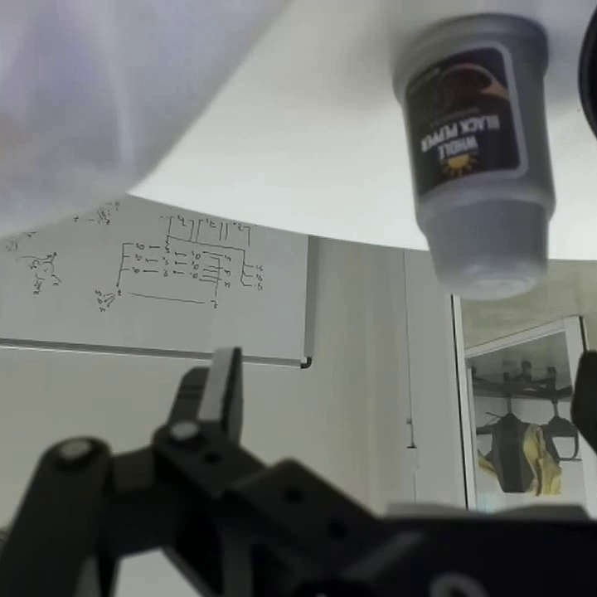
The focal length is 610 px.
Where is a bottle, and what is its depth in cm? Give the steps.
Pixel: (469, 73)
Endpoints: (410, 160), (549, 154)
Size in pixels = sqrt((549 - 410)^2 + (160 - 154)^2) = 139 px
Physical size: about 3.6 cm
Depth = focal length * physical size / size in pixels = 610 * 3.6 / 139 = 15.8 cm
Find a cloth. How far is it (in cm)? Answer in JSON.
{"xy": [89, 77], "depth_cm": 9.8}
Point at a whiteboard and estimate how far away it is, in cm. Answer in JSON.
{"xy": [148, 279], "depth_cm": 140.8}
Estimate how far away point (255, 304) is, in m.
1.468
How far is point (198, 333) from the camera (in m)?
1.410
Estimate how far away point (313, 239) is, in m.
1.583
